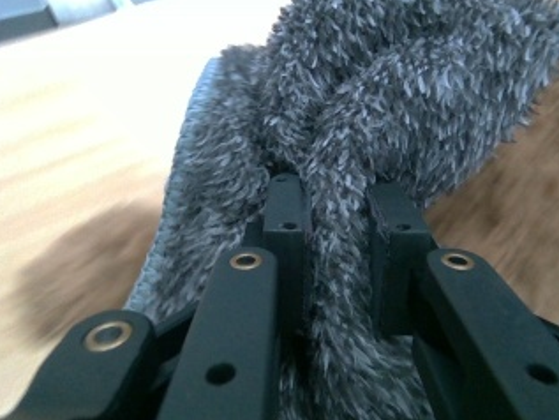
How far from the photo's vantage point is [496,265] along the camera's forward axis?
0.710ft

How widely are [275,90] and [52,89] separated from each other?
0.280 m

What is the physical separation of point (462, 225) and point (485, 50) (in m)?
0.152

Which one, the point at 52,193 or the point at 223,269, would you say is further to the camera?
the point at 52,193

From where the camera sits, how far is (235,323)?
0.197 feet

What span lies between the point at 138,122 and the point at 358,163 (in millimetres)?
237

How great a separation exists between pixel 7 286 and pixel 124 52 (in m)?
0.222

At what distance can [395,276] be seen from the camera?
0.269 feet

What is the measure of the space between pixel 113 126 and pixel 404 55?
0.246 m

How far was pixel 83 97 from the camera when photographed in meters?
0.313

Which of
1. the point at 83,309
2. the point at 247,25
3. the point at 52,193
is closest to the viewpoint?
the point at 83,309

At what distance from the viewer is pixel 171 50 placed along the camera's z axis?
34.8cm

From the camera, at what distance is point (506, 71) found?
0.339ft

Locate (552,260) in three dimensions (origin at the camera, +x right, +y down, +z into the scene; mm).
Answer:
(165, 30, 218)

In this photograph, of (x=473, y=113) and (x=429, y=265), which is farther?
(x=473, y=113)

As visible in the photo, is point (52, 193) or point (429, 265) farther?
point (52, 193)

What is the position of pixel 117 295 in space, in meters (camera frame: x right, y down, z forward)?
(-0.088, 0.047, 0.216)

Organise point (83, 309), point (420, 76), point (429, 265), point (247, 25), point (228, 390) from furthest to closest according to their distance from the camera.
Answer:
1. point (247, 25)
2. point (83, 309)
3. point (420, 76)
4. point (429, 265)
5. point (228, 390)

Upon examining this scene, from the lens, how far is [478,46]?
0.103 m

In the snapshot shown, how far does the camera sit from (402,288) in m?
0.083

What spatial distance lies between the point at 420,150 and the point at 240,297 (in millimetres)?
70

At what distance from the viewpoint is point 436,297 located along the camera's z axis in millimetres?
68

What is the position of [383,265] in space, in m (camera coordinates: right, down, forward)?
(0.023, 0.012, 0.083)
